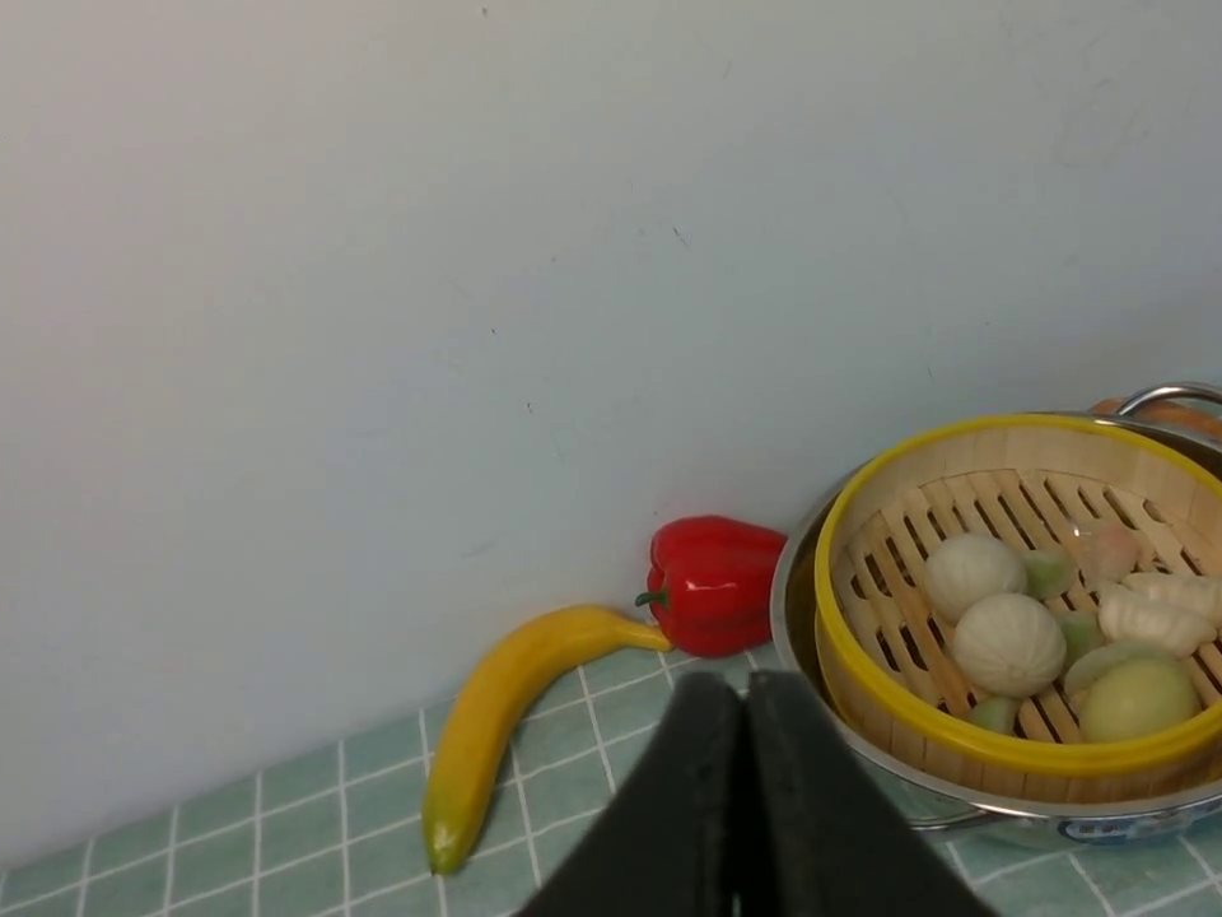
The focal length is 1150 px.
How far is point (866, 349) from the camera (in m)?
0.65
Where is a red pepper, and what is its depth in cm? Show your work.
Pixel: (716, 555)
Endpoints: (698, 654), (718, 516)
Size in pixels = sqrt((718 - 698)^2 + (654 - 516)^2) = 139 px
Real size: about 7.8 cm
Distance from the camera = focal length * real size / size in pixels = 1150 * 7.8 / 139 = 64.5 cm
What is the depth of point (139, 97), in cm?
46.1
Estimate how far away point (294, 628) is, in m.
0.62
